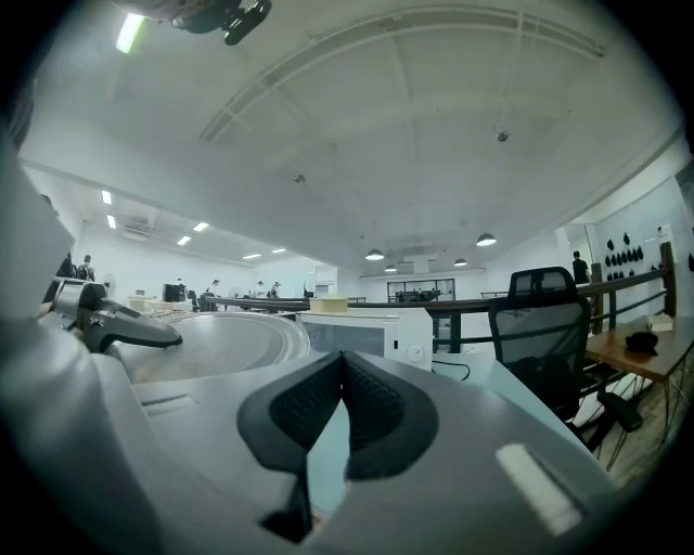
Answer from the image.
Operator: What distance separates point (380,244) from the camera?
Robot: The camera is 559 centimeters from point (380,244).
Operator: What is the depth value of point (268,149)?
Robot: Maybe 233 centimeters.
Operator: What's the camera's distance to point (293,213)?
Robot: Approximately 363 centimeters.
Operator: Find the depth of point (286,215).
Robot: Roughly 355 centimeters.
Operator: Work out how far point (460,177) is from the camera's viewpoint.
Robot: 273 centimeters from the camera.
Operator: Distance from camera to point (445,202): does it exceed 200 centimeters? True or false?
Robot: True
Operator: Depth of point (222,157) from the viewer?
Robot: 214 centimeters.
